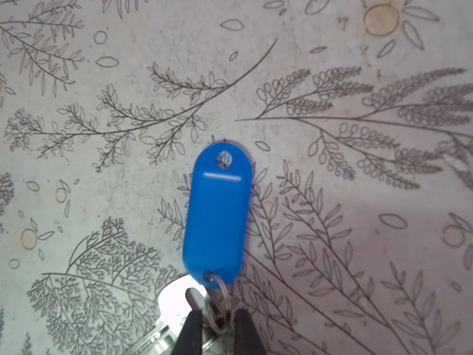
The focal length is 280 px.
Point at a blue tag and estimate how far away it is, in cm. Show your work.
Location: (221, 187)
Edge pixels: (188, 211), (247, 218)
Size in the image = sqrt((247 - 188)^2 + (218 - 211)^2) = 59 px
Real size: about 2.1 cm
Distance from the camera = focal length * real size / size in the image = 280 * 2.1 / 59 = 10.0 cm
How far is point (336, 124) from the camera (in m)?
0.095
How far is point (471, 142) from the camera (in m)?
0.084
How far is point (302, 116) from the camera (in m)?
0.098
